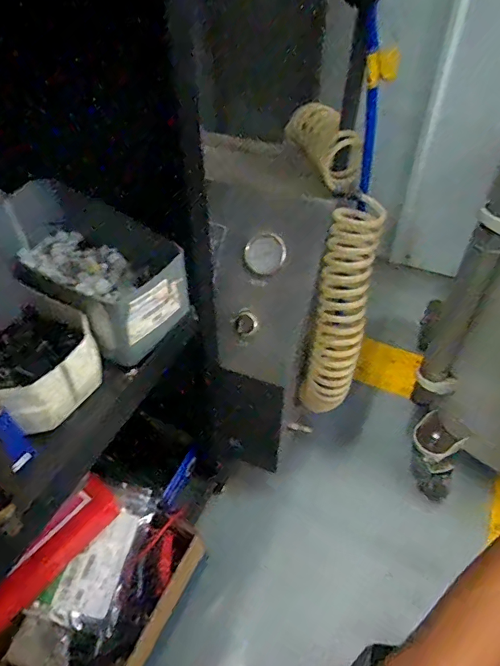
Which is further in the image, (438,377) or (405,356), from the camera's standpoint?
(405,356)

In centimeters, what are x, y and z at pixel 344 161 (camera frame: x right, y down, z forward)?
(12.0, -21.8, 57.2)

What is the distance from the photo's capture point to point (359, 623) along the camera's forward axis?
2.304ft

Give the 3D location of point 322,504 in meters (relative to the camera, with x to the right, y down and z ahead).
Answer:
(0.126, 0.298, 0.782)

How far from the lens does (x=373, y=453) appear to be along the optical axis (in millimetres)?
830

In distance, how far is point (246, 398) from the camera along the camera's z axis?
2.390 feet

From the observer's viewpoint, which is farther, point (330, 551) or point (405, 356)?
point (405, 356)

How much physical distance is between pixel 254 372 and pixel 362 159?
342 mm

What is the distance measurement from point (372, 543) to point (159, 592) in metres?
0.367

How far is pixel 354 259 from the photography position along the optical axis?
1.996 feet

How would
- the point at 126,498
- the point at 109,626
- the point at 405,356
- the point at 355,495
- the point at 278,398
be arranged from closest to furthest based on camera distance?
the point at 109,626
the point at 126,498
the point at 278,398
the point at 355,495
the point at 405,356

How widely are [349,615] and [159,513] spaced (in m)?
0.348

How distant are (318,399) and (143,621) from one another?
1.261ft

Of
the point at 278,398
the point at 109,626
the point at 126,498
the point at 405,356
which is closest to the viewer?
the point at 109,626

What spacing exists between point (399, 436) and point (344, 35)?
0.653m

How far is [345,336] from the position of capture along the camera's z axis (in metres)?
0.638

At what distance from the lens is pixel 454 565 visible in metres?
0.752

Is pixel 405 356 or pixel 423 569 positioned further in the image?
pixel 405 356

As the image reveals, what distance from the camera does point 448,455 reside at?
799 millimetres

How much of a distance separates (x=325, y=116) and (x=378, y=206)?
5.13 inches

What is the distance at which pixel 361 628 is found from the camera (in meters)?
0.698

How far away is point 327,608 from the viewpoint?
0.710 metres

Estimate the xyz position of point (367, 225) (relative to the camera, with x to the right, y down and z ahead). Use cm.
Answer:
(15.2, -13.9, 57.9)
